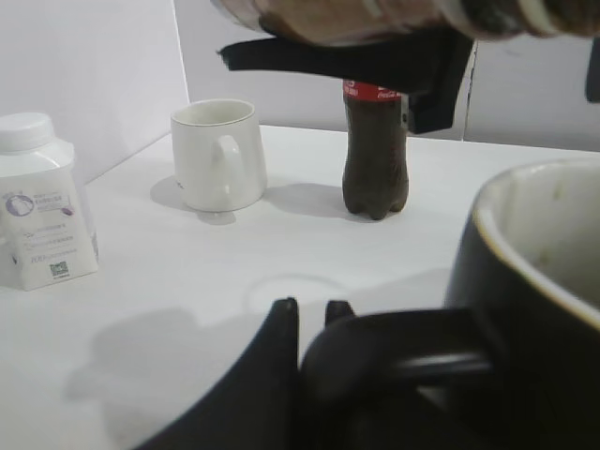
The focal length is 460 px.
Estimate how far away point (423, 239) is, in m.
0.395
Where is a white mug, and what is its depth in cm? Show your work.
Pixel: (217, 155)
Edge pixels: (173, 160), (263, 151)
Apparent size = √((263 - 173)² + (160 - 151)²) = 90 px
True size ≈ 8.6 cm
Depth = focal length · true size / apparent size = 460 · 8.6 / 90 = 44.0 cm
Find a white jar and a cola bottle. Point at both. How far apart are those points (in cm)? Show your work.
White jar: at (37, 211), depth ≈ 32.7 cm
Cola bottle: at (375, 151), depth ≈ 39.4 cm
Gap in the image plane ≈ 25.4 cm
Depth gap = 39.4 - 32.7 = 6.7 cm
Distance = √(gap in the image plane² + depth gap²) = √(25.4² + 6.7²) = 26.3 cm
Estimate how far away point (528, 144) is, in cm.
58.6
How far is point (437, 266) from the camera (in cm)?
36.1
